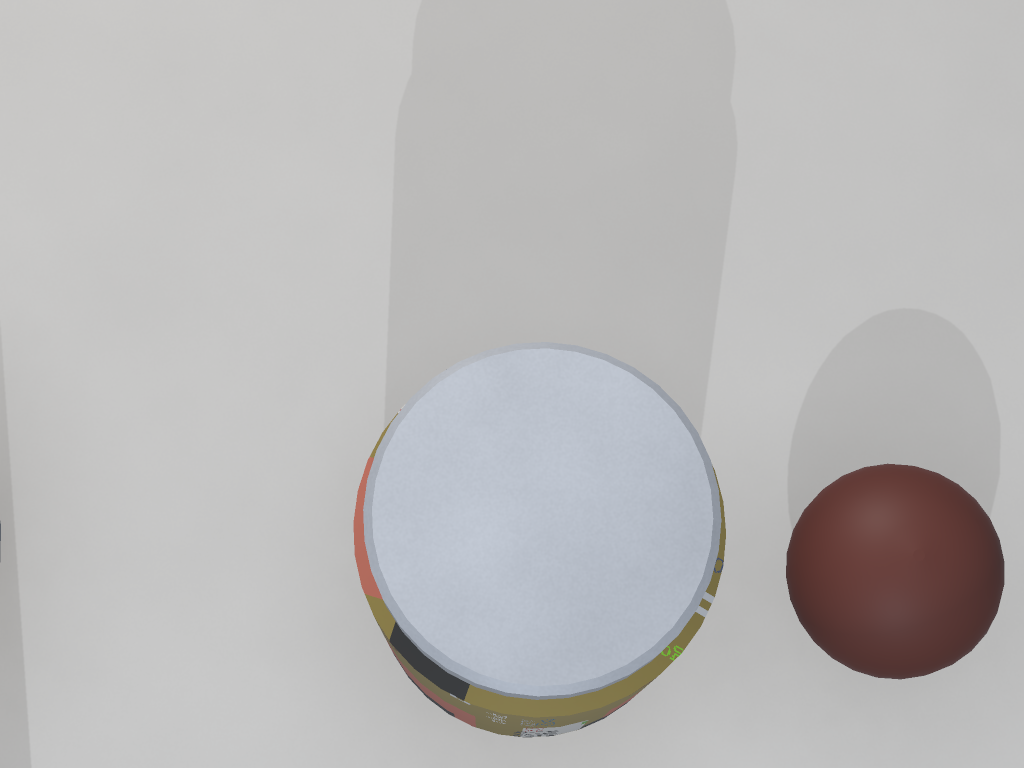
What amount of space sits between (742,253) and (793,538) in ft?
0.311

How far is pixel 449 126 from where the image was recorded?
54.1 cm

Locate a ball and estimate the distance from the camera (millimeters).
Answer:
[895,571], 455 millimeters

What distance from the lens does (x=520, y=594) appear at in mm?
388

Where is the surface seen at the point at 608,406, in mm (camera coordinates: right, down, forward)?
(21, 5, 398)

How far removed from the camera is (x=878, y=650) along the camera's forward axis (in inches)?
18.20

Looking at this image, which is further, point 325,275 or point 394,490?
point 325,275

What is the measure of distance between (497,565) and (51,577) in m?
0.172

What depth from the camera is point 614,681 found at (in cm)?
38.8

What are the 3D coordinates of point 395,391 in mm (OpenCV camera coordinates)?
(-33, 2, 521)

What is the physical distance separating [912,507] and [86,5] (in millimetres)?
286

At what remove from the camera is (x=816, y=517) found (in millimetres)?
473

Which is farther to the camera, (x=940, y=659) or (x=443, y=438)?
(x=940, y=659)

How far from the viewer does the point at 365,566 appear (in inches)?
16.04

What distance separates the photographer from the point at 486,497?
0.393 meters

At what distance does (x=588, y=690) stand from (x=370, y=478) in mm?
65

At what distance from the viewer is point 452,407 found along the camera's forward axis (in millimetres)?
398

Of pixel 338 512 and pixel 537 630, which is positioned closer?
pixel 537 630
